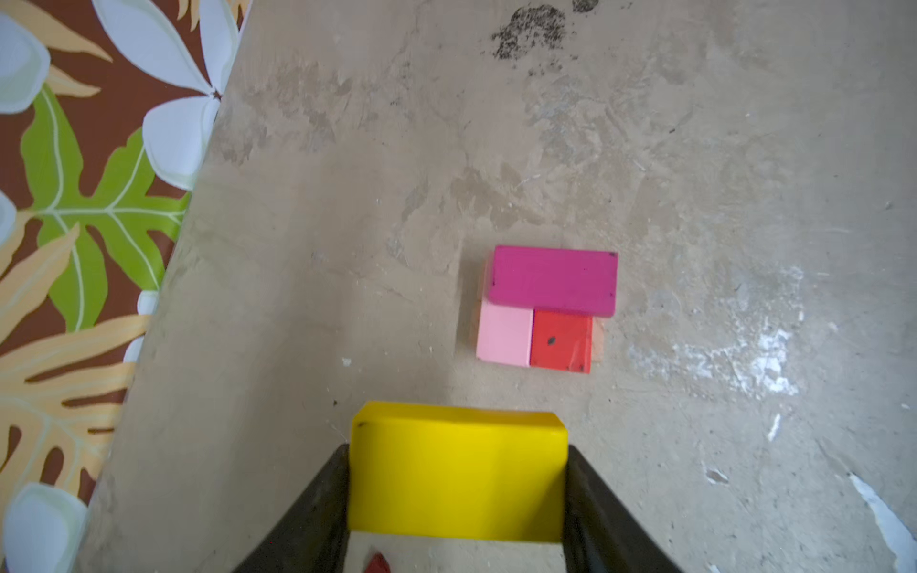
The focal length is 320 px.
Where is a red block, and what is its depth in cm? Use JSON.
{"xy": [561, 333], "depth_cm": 16.7}
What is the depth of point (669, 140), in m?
0.202
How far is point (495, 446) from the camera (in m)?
0.084
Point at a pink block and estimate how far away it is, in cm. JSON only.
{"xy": [546, 279], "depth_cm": 16.1}
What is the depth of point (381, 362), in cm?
22.7
